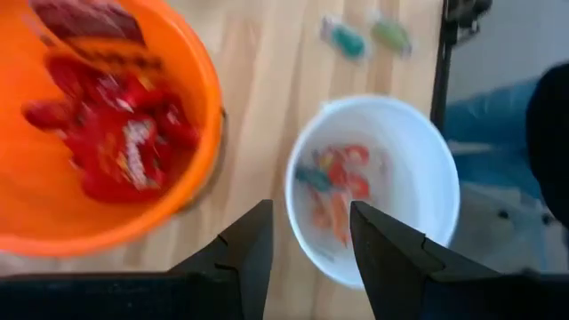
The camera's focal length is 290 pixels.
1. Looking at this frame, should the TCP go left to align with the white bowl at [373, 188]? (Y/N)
N
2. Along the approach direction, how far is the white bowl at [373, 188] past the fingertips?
Close to 17.6 cm.
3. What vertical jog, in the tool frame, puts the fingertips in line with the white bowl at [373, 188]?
You'd move 7.1 cm down.
